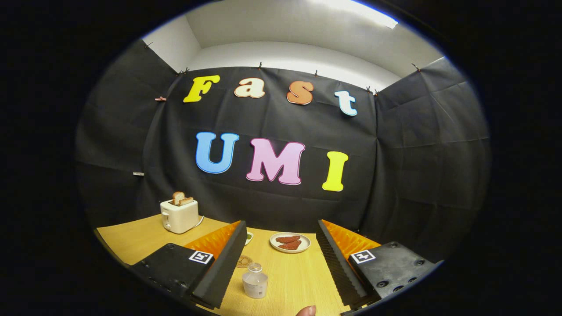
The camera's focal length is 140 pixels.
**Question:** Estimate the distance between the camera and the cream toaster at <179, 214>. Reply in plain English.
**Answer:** I'd estimate 49.6 centimeters.

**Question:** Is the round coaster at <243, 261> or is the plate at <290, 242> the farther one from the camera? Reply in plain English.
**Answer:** The plate, I'd say.

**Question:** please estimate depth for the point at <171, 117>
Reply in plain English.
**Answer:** Roughly 90.3 centimeters from the viewpoint.

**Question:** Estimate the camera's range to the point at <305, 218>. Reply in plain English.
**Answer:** 88.0 centimeters from the camera.

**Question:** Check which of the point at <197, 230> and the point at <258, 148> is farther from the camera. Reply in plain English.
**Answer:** The point at <258, 148> is further away.

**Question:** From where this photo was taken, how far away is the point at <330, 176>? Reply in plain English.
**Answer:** That's 91.8 centimeters.

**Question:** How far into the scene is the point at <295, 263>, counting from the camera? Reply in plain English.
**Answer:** It's roughly 42.6 centimeters from the lens.

